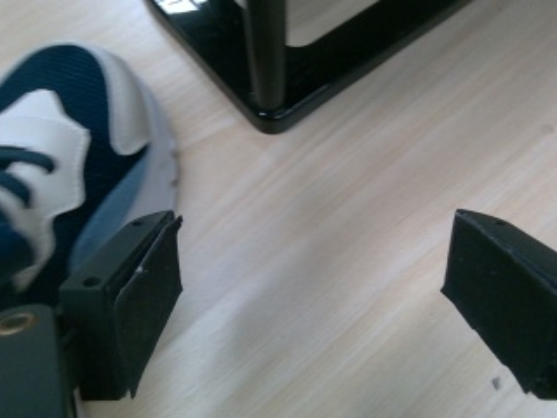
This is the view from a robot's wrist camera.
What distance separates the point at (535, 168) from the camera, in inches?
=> About 7.5 in.
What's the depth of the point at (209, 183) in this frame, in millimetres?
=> About 189 mm.
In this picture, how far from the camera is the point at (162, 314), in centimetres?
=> About 8.4 cm.
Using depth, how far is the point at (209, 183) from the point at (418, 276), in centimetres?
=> About 10.9 cm.
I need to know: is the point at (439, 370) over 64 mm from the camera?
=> Yes.
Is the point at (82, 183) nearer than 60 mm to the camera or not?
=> No.
